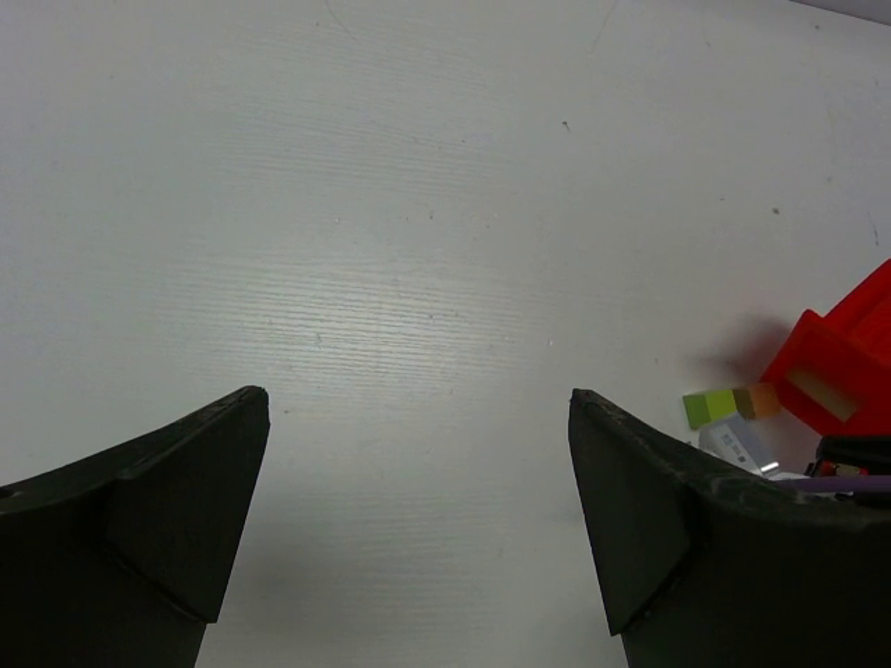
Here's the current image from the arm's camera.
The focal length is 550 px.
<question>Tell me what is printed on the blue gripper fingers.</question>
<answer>The gripper fingers are black, with no visible print.</answer>
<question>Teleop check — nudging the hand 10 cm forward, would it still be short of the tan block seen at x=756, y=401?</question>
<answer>Yep.</answer>
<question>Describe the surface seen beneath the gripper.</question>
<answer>It is a pale, whitish tabletop with a faint grain and a few scuffs and specks.</answer>
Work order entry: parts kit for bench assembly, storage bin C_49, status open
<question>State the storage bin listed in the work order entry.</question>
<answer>C_49</answer>
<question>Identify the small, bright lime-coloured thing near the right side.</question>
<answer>It is a small green block or cube.</answer>
